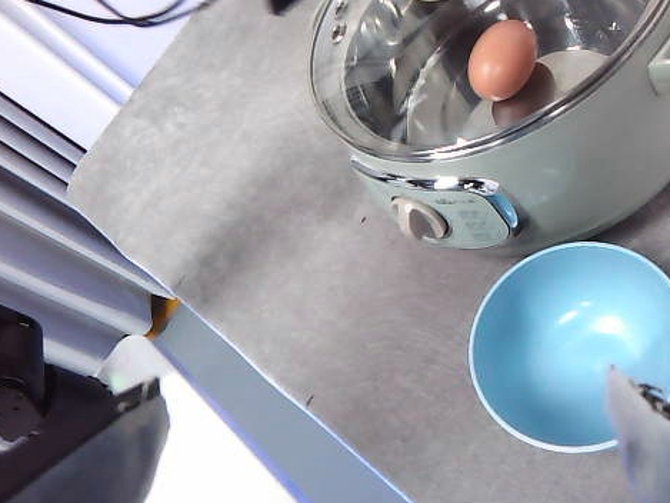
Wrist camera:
Q: How far does the spot at pixel 420,45 lie from the point of view of this shot?
A: 47.9 centimetres
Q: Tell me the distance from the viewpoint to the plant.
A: No plant in view, so I can't say.
Q: I need the actual distance from the spot at pixel 169,246 to the spot at pixel 527,7, not the on-screen one.
A: 41.9 centimetres
Q: The steamer at 555,130 — depth?
A: 32.1 centimetres
Q: What's the z-distance of the egg from the camera?
A: 42.2 centimetres
